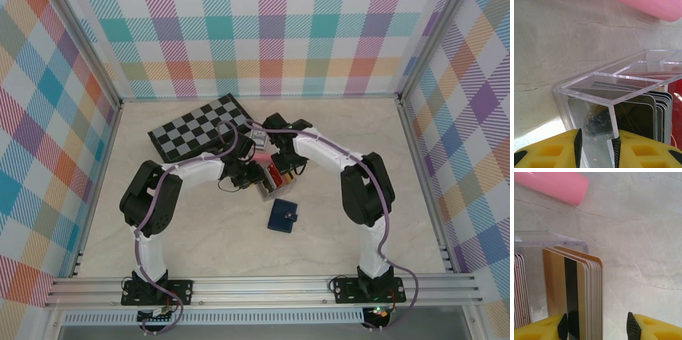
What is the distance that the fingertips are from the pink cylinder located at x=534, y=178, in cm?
Distance is 10.1 cm.
